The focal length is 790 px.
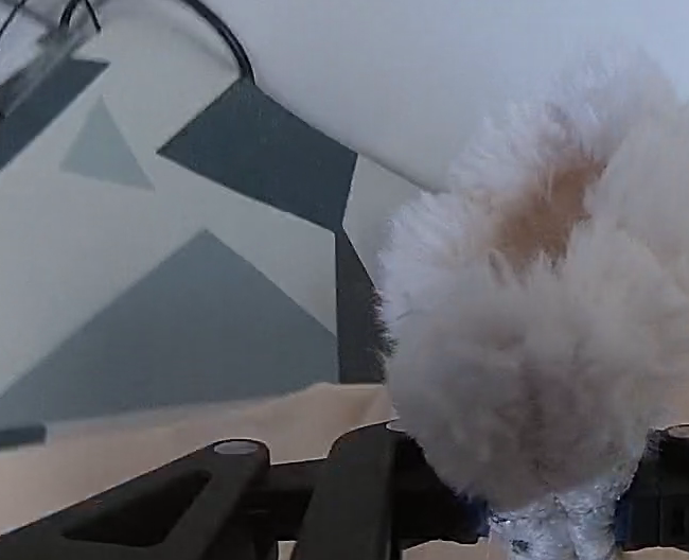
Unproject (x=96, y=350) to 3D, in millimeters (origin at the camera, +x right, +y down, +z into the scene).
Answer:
(-107, 31, 326)

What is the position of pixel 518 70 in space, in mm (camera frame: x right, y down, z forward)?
(87, -106, 383)

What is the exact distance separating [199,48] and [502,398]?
1.332 ft

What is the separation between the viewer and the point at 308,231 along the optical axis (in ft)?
1.30

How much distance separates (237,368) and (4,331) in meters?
0.10

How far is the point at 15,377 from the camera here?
30.9 centimetres

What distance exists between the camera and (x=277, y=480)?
0.10 m

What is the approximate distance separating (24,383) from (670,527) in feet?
0.90

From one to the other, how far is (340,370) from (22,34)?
0.960 ft

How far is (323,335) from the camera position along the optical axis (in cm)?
35.5

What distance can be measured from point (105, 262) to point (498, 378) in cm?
29.6

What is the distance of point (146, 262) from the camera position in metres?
0.36

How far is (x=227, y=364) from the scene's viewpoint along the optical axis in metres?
0.33

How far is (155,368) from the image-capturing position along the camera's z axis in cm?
32.6

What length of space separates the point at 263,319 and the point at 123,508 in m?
0.27

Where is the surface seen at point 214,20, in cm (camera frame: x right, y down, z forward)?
(-8.1, -14.8, 44.4)

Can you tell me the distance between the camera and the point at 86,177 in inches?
15.34

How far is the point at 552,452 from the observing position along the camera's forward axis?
0.306 feet
